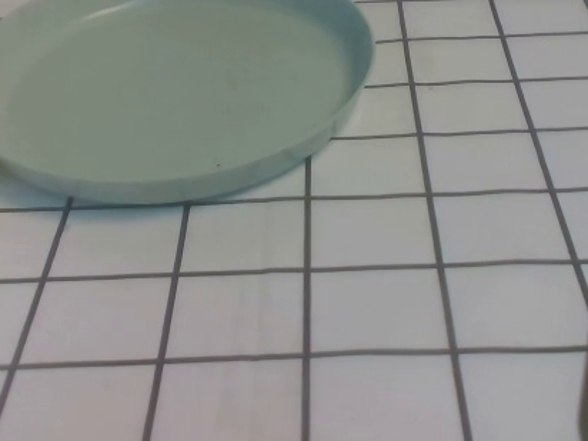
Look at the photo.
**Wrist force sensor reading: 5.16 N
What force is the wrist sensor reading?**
5.16 N

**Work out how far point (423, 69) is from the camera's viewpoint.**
Looks like 433 mm.

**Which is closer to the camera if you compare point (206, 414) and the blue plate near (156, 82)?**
Point (206, 414).

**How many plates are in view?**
One

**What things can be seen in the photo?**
A pale green plate and a white surface with grid lines

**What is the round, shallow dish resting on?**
A white surface with a dark grid

